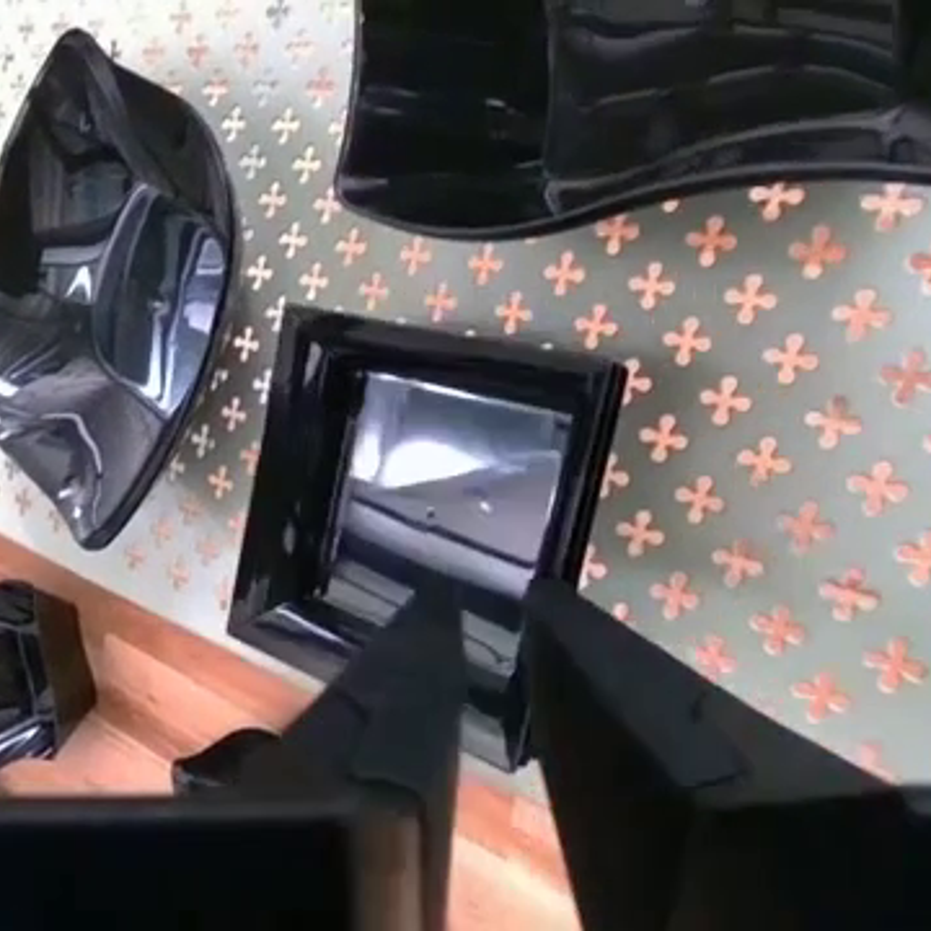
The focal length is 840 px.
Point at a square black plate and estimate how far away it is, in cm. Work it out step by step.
Pixel: (438, 438)
Opposite edges: (254, 494), (577, 569)
Size in the image = sqrt((577 - 254)**2 + (569 - 494)**2) = 332 px
True size ~ 5.7 cm
Distance from the camera = focal length * true size / size in the image = 840 * 5.7 / 332 = 14.4 cm
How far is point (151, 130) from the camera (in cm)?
16.9
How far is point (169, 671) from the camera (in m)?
0.395
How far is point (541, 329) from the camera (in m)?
0.148
